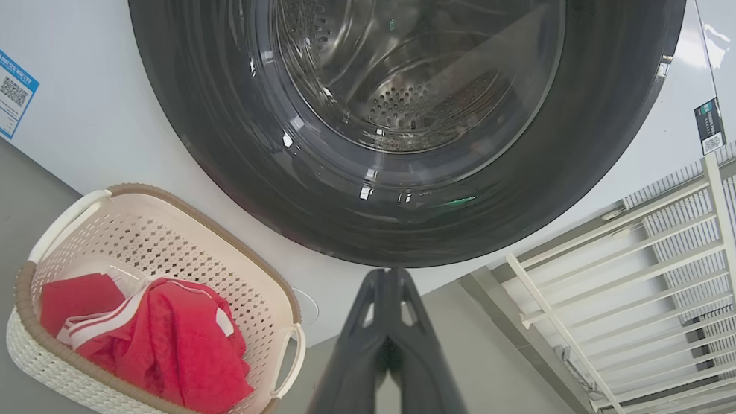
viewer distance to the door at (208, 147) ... 409 millimetres
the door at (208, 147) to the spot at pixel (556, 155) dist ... 375 millimetres
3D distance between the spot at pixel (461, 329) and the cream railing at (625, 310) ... 962 millimetres
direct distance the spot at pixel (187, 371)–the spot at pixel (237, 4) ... 384 millimetres
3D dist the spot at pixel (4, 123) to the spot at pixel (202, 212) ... 255 millimetres
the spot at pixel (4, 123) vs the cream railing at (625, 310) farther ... The cream railing at (625, 310)
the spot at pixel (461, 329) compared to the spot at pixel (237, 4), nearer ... The spot at pixel (237, 4)
